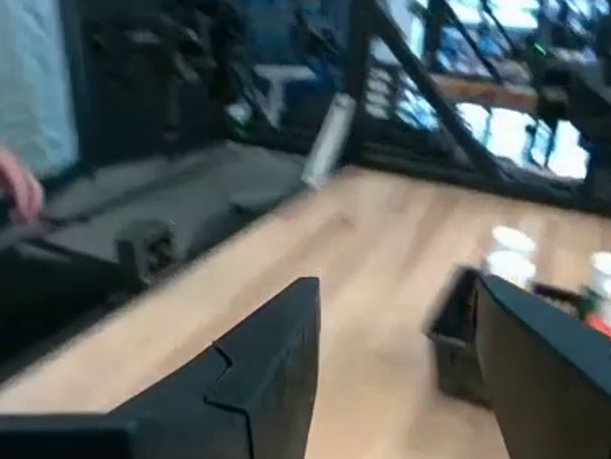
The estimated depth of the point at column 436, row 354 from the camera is 34.3 cm.
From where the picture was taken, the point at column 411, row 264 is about 53.8 cm away.
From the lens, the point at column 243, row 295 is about 47.1 cm away.
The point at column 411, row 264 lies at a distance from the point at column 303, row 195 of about 21.1 cm.
